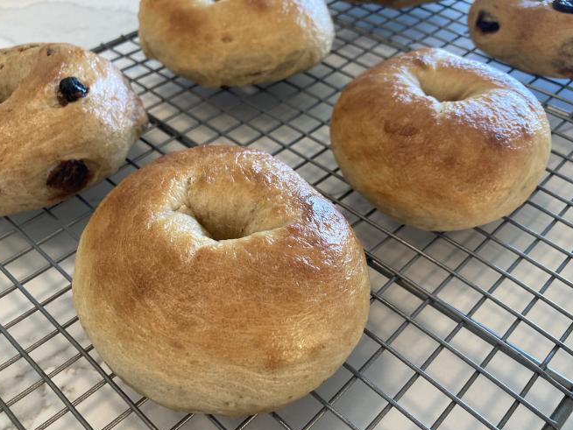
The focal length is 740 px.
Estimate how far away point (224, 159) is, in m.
0.253
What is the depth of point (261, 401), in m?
0.217
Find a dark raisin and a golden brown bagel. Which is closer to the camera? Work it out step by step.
Dark raisin: pixel (69, 176), depth ≈ 27.2 cm
Golden brown bagel: pixel (220, 283), depth ≈ 21.7 cm
Depths: 21.7 < 27.2
Closer to the camera: golden brown bagel
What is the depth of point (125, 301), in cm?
22.0
